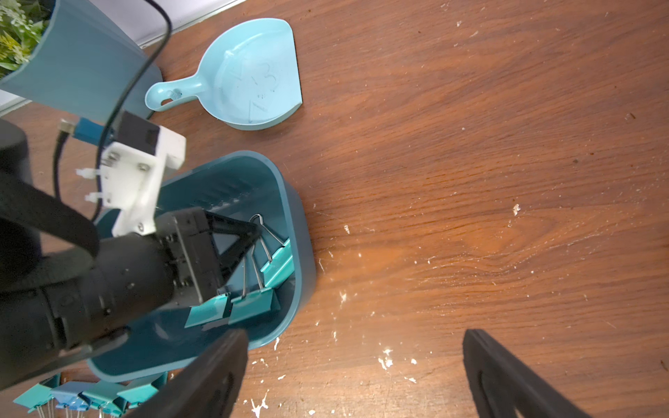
Splitting the photo down the middle, which half would be safe to throw away if the binder clip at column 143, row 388 is needed, left or right?
Answer:
Right.
Which way would a fan aimed from the binder clip at the light blue dustpan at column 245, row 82 push the air, left or right as seen by the camera?
Answer:
Right.
If you slide a sheet of paper up over the printed photo from its bottom edge, which of the binder clip or the light blue dustpan gets hidden first?
Answer:
The binder clip.
